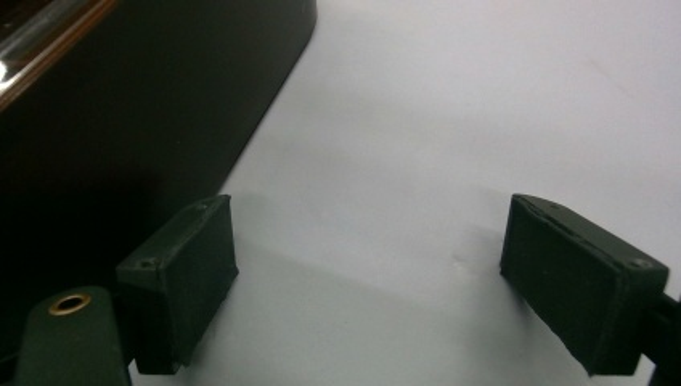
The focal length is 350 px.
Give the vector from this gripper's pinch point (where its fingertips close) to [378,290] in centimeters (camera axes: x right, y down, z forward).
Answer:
(0.6, 3.1, 2.3)

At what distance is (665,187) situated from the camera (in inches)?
5.90

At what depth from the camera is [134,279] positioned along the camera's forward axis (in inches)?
2.60

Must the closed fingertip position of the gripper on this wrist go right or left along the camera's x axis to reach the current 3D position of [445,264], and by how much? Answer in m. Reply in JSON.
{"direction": "right", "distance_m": 0.033}

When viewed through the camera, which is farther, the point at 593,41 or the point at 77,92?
the point at 593,41

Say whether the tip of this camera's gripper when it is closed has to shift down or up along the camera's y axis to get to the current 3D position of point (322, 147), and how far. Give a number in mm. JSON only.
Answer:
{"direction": "up", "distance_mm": 29}

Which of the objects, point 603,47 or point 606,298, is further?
point 603,47

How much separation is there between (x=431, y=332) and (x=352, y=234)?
0.05m

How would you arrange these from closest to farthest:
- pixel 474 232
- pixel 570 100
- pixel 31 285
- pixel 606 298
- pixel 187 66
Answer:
pixel 606 298, pixel 31 285, pixel 187 66, pixel 474 232, pixel 570 100

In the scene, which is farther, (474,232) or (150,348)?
(474,232)

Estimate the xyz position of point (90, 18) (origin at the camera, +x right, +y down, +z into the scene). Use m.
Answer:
(-0.064, -0.045, 0.089)

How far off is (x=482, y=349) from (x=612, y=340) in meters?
0.06

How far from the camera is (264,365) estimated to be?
125 mm

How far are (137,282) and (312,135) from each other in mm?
119

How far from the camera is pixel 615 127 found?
0.546ft

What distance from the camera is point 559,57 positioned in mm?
191

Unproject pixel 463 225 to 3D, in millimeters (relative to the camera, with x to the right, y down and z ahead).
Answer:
(52, 14, 147)

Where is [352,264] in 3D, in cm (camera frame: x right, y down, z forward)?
(0.5, 2.9, 14.1)

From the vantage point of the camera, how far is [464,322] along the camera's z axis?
12.8 cm

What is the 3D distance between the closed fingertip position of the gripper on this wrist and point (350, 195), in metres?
0.04

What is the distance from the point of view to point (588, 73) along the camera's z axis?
184 millimetres

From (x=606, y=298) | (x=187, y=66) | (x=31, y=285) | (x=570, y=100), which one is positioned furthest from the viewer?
(x=570, y=100)

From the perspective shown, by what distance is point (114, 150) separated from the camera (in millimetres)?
103

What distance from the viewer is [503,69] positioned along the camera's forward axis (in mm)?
189

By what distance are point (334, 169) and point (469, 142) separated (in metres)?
0.07

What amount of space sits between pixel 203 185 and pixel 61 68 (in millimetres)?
67

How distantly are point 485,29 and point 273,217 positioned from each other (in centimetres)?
16.6
